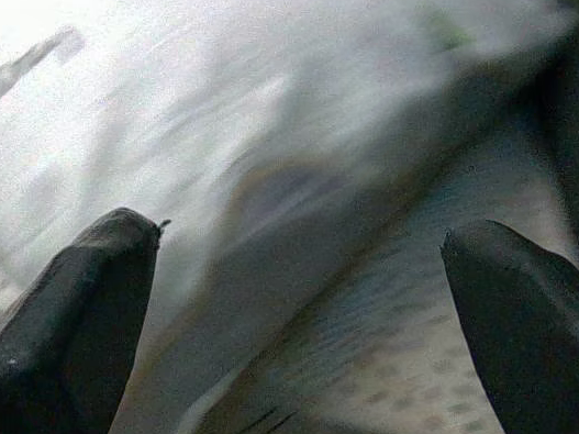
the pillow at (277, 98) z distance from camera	24.5 cm
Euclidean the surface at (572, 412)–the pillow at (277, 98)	20.7 cm
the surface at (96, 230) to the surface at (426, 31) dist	30.2 cm
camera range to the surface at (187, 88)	23.2 cm
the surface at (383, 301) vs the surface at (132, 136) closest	the surface at (132, 136)
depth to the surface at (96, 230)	8.6 cm
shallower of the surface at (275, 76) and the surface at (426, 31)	the surface at (275, 76)
